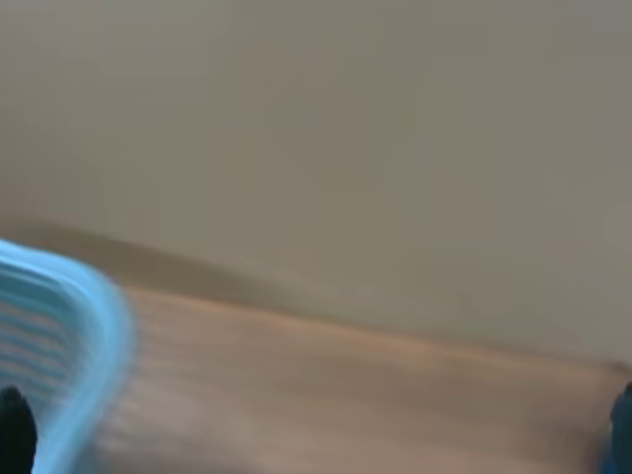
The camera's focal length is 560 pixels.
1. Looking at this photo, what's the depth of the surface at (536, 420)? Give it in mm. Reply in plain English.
Approximately 631 millimetres.
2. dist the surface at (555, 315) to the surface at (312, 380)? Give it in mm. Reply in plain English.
roughly 290 millimetres
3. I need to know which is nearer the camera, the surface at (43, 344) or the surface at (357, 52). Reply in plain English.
It looks like the surface at (43, 344) is nearer.
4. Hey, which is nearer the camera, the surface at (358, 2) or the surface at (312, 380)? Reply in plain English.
That would be the surface at (358, 2).
